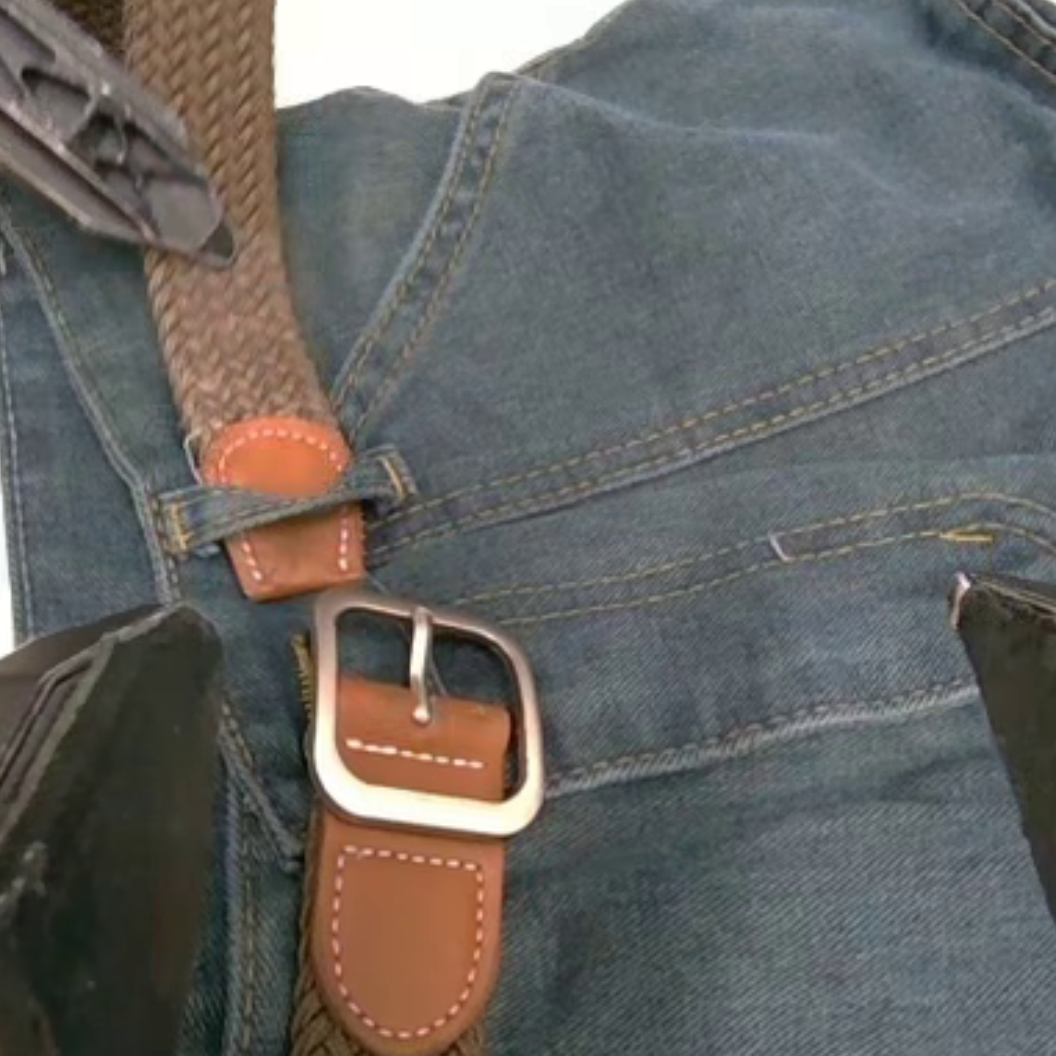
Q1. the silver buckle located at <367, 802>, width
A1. Close to 0.038m.

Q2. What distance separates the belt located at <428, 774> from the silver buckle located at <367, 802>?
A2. Looks like 0.013m.

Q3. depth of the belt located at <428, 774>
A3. 0.176m, roughly.

